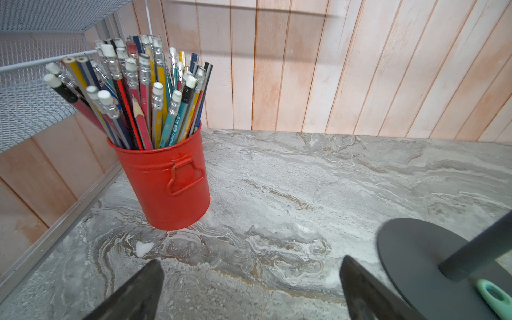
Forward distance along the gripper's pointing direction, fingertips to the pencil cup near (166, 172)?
Around 93 mm
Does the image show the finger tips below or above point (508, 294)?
Above
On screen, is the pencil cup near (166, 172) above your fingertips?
Yes
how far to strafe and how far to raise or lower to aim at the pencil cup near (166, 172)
85 mm left, 0 mm up
